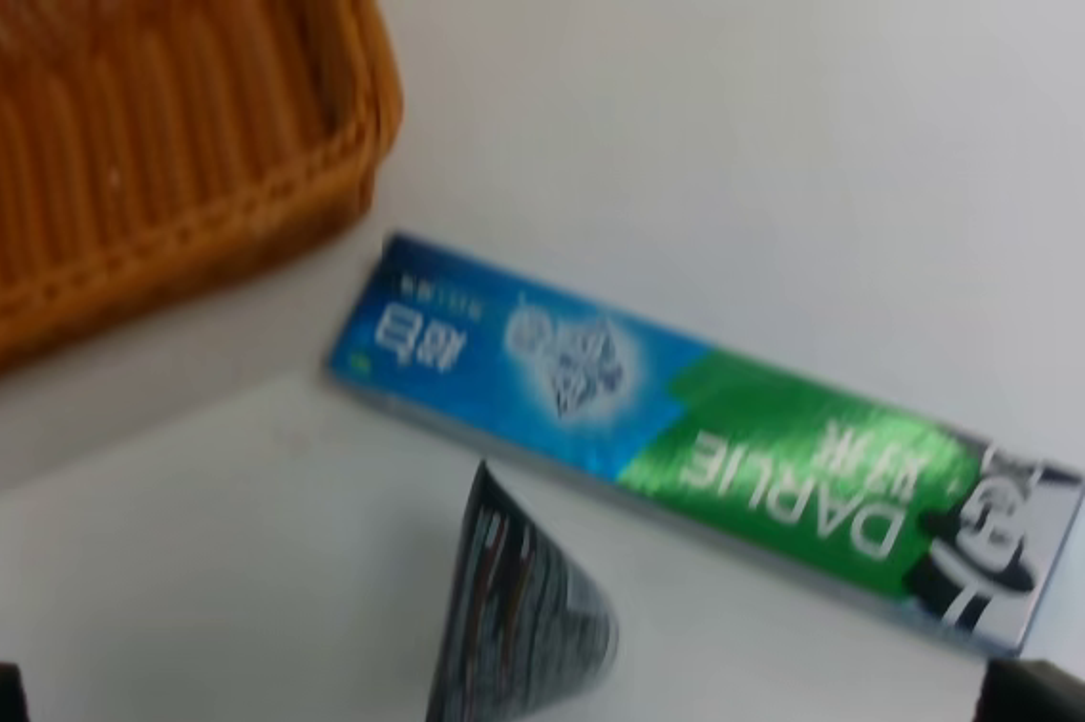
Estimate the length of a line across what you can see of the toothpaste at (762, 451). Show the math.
Actual size ~ 23.1 cm
Endpoints: (366, 290), (1051, 569)
Size in pixels = sqrt((1051 - 366)**2 + (569 - 290)**2) = 740 px
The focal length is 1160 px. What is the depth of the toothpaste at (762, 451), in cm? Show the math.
Depth = focal length * actual size / size in pixels = 1160 * 23.1 / 740 = 36.2 cm
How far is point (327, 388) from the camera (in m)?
0.444
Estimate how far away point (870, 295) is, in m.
0.403
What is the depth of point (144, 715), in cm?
43.3
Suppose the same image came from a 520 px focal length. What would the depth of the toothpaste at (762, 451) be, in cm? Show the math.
Depth = focal length * actual size / size in pixels = 520 * 23.1 / 740 = 16.2 cm
